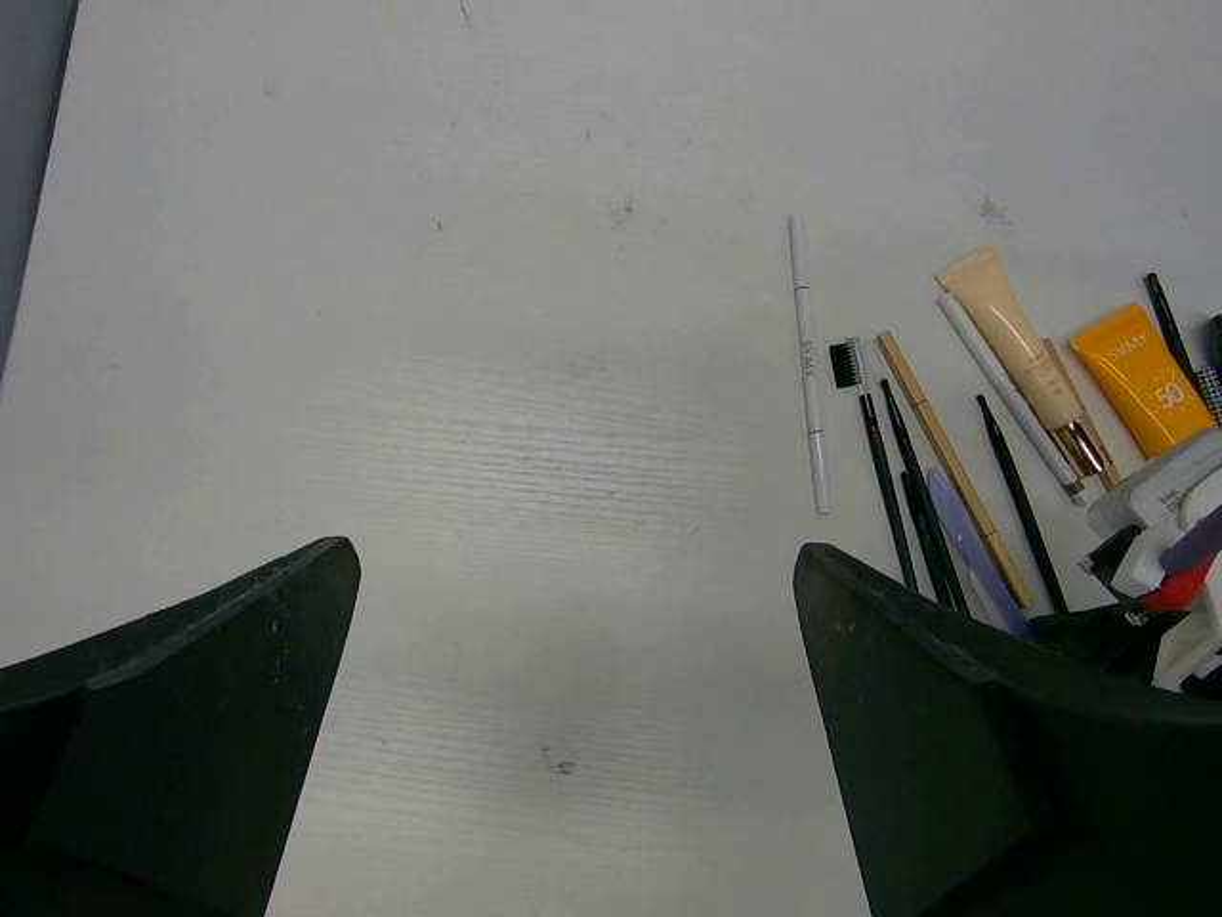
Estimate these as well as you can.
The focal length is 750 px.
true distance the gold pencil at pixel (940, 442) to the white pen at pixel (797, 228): 13 centimetres
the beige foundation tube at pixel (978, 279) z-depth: 37 centimetres
